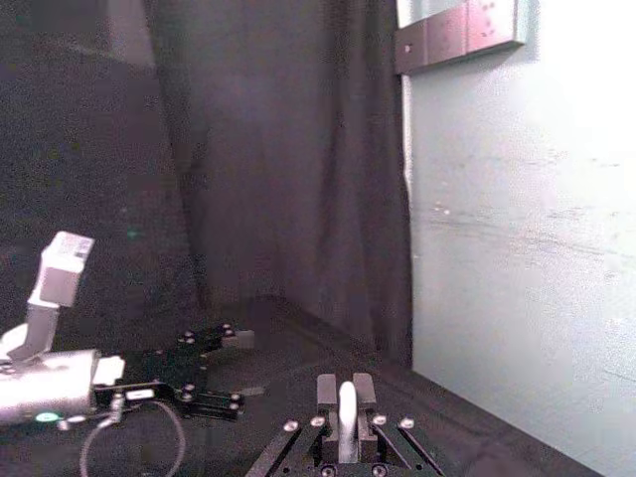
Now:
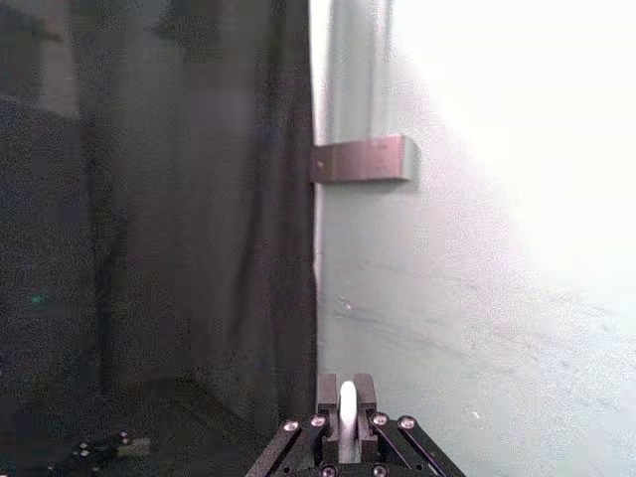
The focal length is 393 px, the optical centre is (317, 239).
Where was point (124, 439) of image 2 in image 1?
[227, 330]
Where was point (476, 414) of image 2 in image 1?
[617, 319]
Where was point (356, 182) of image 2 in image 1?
[453, 61]
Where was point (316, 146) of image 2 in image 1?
[401, 28]
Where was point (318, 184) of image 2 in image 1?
[405, 76]
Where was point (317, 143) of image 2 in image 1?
[403, 23]
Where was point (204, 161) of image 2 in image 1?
[276, 61]
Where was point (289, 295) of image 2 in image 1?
[378, 206]
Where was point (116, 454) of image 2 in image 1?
[221, 344]
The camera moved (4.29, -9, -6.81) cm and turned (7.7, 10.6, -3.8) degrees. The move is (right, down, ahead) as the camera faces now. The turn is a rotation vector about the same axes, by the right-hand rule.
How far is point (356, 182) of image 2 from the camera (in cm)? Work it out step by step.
In image 1: (453, 61)
Lens distortion: small
Corrected for the turn = (453, 61) rotated by (-7.7, -10.6, 3.8) degrees = (380, 134)
Disparity in y = 134 - 182 = -48 px
Pixels from centre = 134 - 239 = -105 px
Depth = (focal length * move down - pixels from centre * move ahead) / disparity = (393 * (-9) - (-105) * (-6.81)) / (-48) = (-3537 - 715.05) / (-48) = -4252.05 / (-48) = 88.6 cm
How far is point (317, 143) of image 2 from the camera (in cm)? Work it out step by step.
In image 1: (403, 23)
Lens distortion: small
Corrected for the turn = (403, 23) rotated by (-7.7, -10.6, 3.8) degrees = (337, 95)
Disparity in y = 95 - 143 = -48 px
Pixels from centre = 95 - 239 = -144 px
Depth = (focal length * move down - pixels from centre * move ahead) / disparity = (393 * (-9) - (-144) * (-6.81)) / (-48) = (-3537 - 980.64) / (-48) = -4517.64 / (-48) = 94.1 cm
